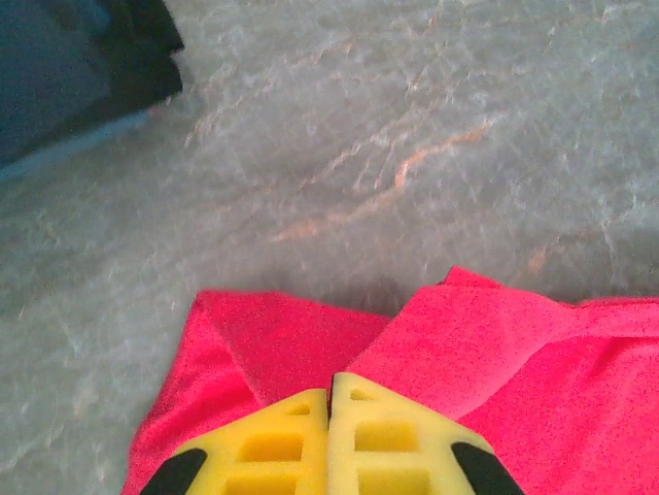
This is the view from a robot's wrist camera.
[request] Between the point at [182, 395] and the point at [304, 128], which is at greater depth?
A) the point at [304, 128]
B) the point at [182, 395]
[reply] A) the point at [304, 128]
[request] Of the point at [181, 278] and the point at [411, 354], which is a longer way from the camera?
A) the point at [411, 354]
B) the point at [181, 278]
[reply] B) the point at [181, 278]
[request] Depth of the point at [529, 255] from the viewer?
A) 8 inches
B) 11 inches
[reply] B) 11 inches
